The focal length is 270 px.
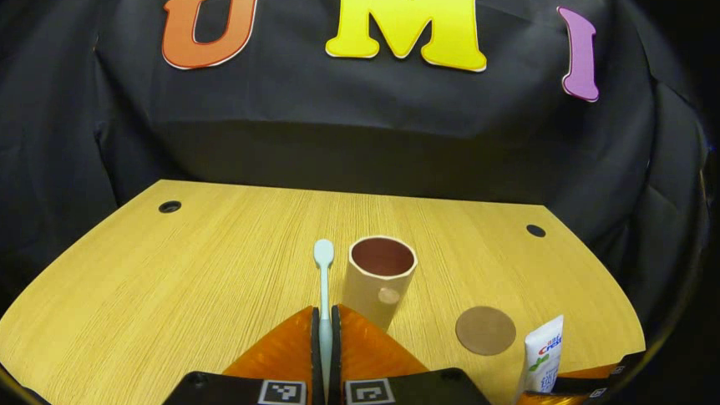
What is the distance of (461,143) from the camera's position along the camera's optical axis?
532mm

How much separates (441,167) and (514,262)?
0.906 ft

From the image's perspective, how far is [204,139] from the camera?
514 mm

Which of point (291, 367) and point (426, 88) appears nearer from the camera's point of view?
point (291, 367)

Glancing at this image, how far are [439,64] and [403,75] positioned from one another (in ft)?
0.272

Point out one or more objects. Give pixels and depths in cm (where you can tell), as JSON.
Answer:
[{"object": "cup", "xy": [378, 286], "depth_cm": 23.6}, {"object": "wooden desktop", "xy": [146, 311], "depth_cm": 22.3}, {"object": "round coaster", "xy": [486, 329], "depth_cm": 27.5}, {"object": "toothbrush", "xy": [324, 286]}]

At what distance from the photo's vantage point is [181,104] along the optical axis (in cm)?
46.7

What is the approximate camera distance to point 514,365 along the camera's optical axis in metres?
0.221

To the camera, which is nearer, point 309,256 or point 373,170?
point 309,256

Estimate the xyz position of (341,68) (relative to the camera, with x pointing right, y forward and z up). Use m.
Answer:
(-0.029, 0.464, 0.297)

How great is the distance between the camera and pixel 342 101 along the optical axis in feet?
1.612

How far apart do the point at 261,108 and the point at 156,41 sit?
37.1 centimetres

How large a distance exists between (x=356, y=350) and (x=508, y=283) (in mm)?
351

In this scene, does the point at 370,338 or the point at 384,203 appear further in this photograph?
the point at 384,203

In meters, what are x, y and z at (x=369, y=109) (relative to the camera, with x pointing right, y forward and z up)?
(0.023, 0.500, 0.207)

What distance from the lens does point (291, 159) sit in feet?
1.798

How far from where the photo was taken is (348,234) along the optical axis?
0.445 metres

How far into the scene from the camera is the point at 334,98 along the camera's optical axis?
1.601 ft
